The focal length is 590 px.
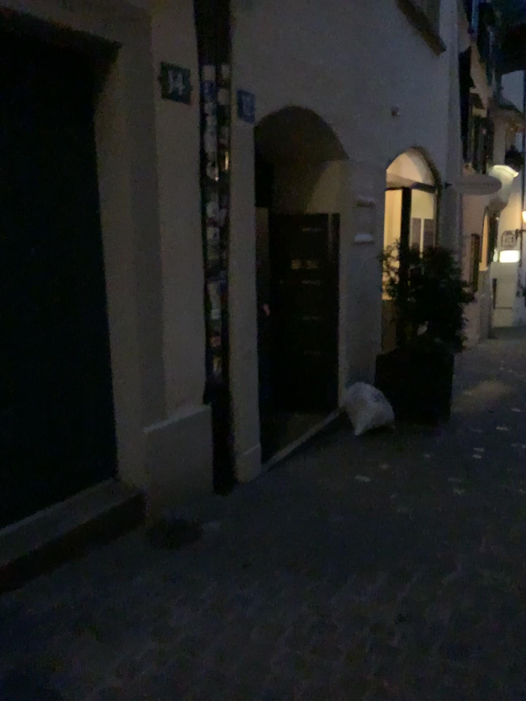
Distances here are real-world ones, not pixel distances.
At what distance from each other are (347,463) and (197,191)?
7.13ft

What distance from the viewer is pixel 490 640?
2111 millimetres

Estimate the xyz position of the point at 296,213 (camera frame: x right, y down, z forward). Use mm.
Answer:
(287, -1092, 4953)

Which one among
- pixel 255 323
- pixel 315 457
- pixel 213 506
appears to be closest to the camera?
pixel 213 506

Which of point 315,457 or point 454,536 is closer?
point 454,536

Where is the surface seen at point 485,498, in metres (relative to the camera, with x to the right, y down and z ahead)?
(1.34, 0.94, 3.53)

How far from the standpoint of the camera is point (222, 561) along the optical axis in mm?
2574

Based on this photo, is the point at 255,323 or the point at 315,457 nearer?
the point at 255,323

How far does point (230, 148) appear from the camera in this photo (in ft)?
10.4

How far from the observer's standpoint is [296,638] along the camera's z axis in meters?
2.06

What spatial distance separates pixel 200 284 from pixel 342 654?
1.86 m

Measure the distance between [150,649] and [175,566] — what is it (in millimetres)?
537

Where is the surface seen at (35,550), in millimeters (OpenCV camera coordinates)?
(-930, 854, 2410)

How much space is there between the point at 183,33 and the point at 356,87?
2.24m

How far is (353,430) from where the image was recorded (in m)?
4.92

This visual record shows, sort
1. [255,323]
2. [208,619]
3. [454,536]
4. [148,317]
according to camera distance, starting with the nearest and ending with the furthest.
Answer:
[208,619]
[148,317]
[454,536]
[255,323]

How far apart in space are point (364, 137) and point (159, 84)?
2622 mm

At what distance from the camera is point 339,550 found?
8.99ft

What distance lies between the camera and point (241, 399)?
11.6 ft

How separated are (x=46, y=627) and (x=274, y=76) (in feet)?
10.3

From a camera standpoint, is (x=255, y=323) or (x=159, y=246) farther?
(x=255, y=323)

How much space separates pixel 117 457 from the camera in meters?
2.92

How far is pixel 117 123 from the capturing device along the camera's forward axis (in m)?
2.61
